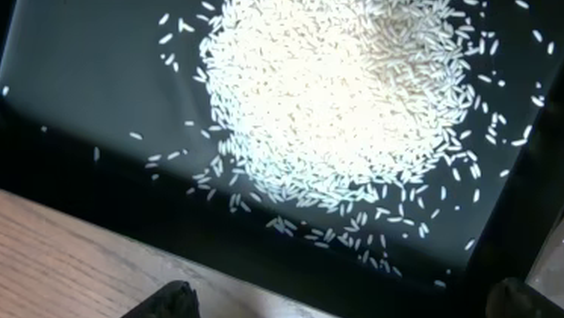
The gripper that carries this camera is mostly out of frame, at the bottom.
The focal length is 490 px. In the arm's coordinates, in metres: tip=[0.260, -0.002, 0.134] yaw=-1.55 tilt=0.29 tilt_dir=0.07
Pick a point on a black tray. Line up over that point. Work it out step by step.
Black tray: pixel (96, 91)
Going straight down, the gripper lands at: (341, 156)
Gap right in the picture ≈ -0.118 m
Gap up in the picture ≈ 0.028 m
Picture right, in the arm's axes = (cos(yaw), sin(yaw)) = (cos(-1.55), sin(-1.55)) = (0.021, -1.000)
Picture up, in the arm's axes = (-sin(yaw), cos(yaw)) = (1.000, 0.021)
Move = gap right × picture right + gap up × picture up = -0.118 × (0.021, -1.000) + 0.028 × (1.000, 0.021) = (0.026, 0.119) m
New position = tip + move = (0.260, -0.002) + (0.026, 0.119) = (0.286, 0.117) m
Length of the move = √(0.026² + 0.119²) = 0.122 m
Already lined up (within 0.02 m)? 0.122 ≥ 0.02, so no
